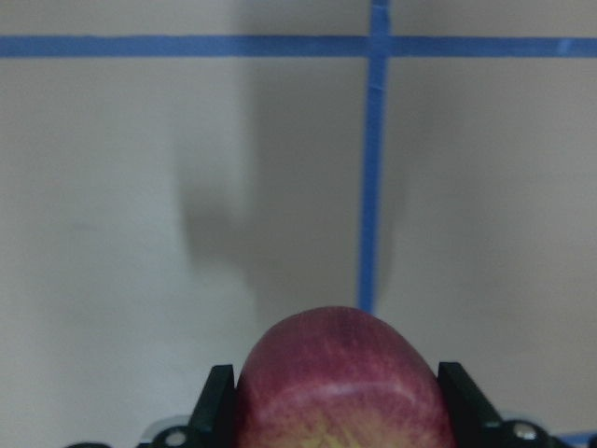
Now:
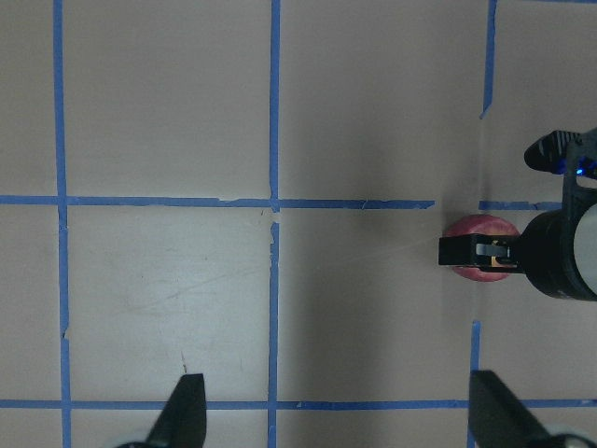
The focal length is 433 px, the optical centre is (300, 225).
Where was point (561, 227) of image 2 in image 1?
moved
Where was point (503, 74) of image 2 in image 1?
out of view
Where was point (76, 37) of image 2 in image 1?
out of view
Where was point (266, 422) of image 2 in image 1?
out of view
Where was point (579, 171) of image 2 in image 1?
moved
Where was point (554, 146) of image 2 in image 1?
moved
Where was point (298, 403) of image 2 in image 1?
out of view
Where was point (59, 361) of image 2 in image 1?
out of view
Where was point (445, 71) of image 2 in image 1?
out of view
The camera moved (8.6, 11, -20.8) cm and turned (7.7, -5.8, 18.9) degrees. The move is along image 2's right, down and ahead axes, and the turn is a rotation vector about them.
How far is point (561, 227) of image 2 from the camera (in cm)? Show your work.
Match in image 1: it moved, so can't triangulate
Depth by eye ~ 30.9 cm
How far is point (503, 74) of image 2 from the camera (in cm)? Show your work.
Match in image 1: out of view, so can't triangulate
Depth by eye ~ 49.1 cm
